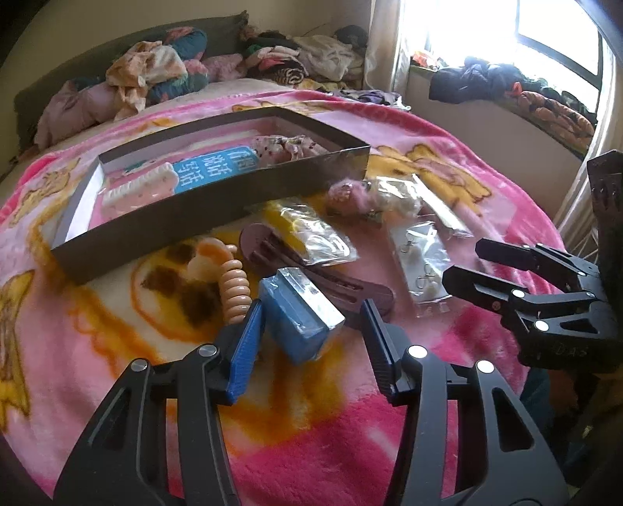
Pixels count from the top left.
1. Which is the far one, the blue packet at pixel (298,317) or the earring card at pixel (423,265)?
The earring card.
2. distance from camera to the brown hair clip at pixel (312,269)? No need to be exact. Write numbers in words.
Fifteen centimetres.
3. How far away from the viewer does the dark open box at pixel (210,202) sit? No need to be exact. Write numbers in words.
Sixteen centimetres.
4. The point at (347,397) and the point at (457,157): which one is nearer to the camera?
The point at (347,397).
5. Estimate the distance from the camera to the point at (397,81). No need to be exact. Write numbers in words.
One hundred forty centimetres.
